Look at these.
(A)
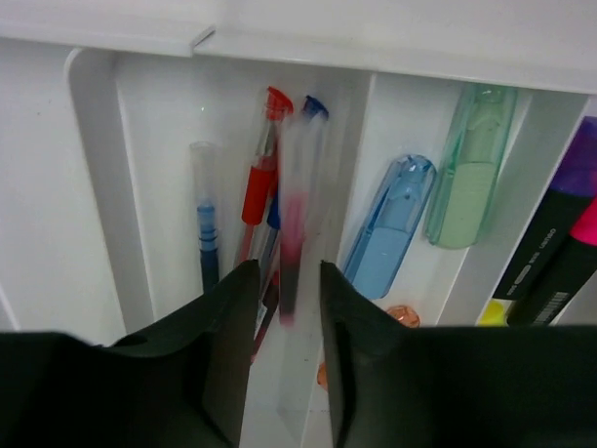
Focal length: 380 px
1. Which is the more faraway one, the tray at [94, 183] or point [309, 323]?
Point [309, 323].
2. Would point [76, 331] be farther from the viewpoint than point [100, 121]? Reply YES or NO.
YES.
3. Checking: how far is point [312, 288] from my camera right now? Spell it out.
Twenty-two centimetres.
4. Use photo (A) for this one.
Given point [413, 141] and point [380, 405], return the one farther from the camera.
Point [413, 141].
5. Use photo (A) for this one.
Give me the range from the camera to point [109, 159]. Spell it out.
Sixteen centimetres.
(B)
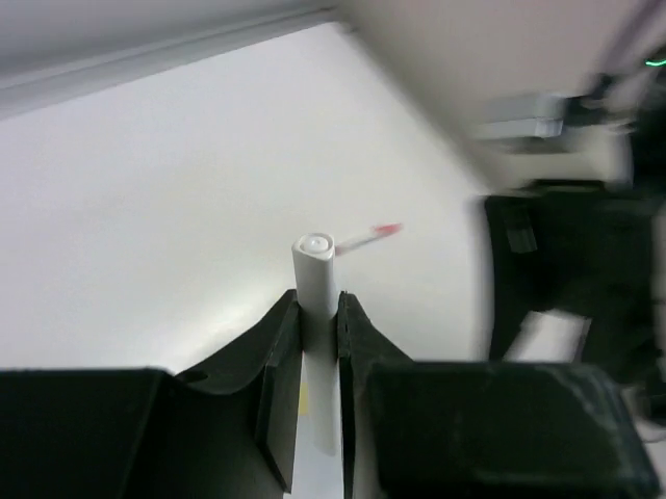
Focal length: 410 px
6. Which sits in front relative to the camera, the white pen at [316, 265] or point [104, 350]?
The white pen at [316, 265].
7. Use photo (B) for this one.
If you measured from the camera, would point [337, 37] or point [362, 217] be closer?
Point [362, 217].
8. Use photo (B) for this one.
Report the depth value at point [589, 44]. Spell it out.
Sixty-four centimetres.
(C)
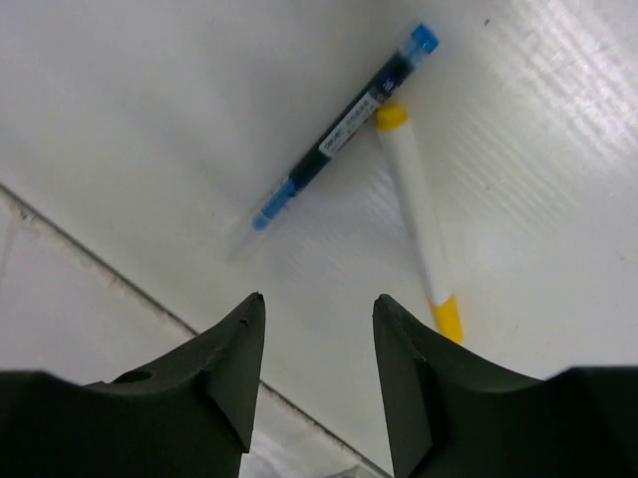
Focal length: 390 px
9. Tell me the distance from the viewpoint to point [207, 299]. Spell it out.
Twenty-four centimetres.
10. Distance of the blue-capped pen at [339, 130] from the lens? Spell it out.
Sixteen centimetres.
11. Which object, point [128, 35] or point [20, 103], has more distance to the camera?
Point [20, 103].
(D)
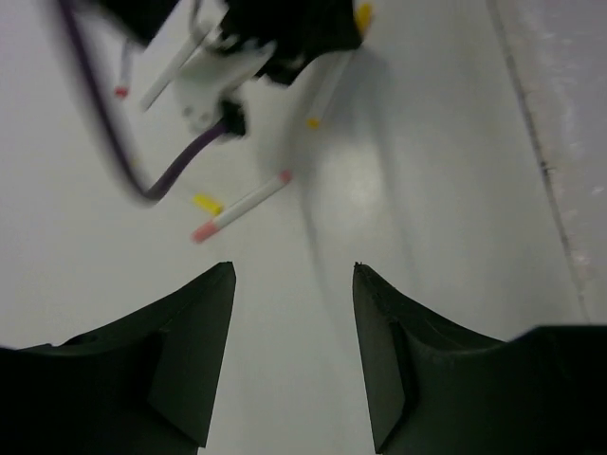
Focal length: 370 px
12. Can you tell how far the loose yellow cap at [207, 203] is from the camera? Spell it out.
Thirty-nine centimetres.
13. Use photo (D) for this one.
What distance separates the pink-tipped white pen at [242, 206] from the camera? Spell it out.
Thirty-eight centimetres.
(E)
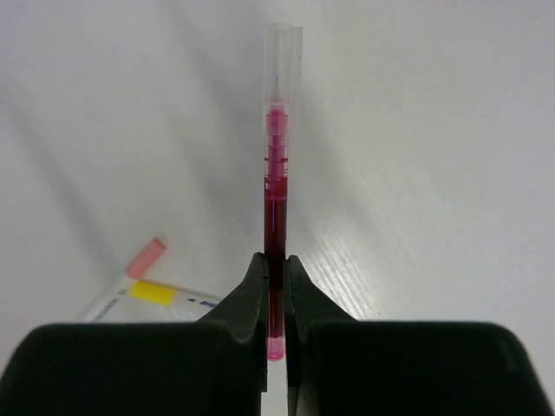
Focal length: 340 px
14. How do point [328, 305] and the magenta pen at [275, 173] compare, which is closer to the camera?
Point [328, 305].
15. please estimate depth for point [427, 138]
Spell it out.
Twenty-three centimetres.
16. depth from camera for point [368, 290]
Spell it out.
Twenty-four centimetres.
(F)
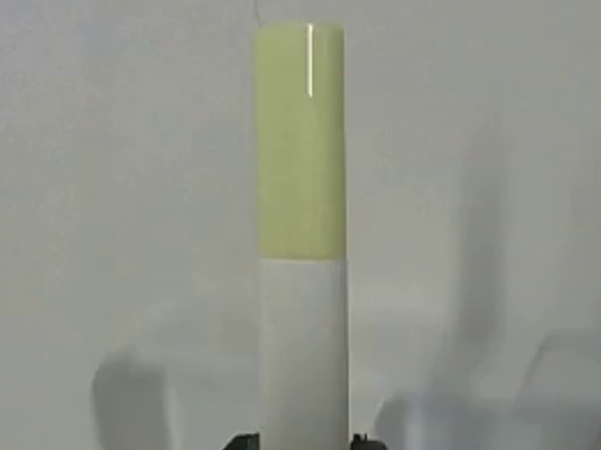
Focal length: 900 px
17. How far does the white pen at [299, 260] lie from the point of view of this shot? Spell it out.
Twelve centimetres.
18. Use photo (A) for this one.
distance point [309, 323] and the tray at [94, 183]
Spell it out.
Fifteen centimetres.
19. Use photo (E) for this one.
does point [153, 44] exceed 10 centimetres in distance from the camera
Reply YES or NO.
YES.
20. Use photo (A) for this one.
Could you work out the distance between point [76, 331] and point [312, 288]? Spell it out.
Sixteen centimetres.
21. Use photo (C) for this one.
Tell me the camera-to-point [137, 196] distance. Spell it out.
Twenty-one centimetres.
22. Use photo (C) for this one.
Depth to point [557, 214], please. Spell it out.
Fifteen centimetres.
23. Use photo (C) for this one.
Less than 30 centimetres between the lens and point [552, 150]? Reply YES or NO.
YES.
